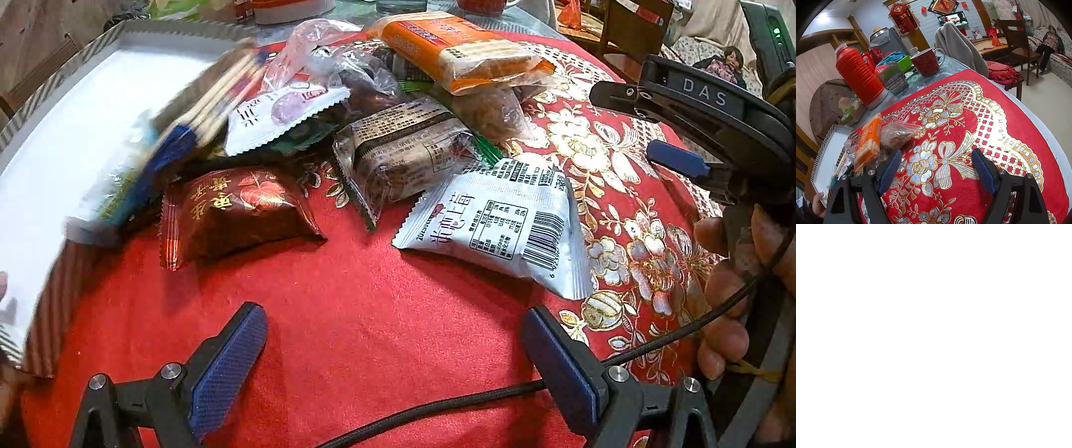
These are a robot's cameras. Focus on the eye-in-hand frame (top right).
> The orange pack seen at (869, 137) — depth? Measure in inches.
5.5 inches
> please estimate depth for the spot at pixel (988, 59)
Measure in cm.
127.3 centimeters
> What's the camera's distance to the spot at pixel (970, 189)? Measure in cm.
9.7 centimeters
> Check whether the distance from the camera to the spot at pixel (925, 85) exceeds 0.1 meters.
Yep
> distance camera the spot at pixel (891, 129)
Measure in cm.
16.9 centimeters
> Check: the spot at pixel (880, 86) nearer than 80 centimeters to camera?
Yep
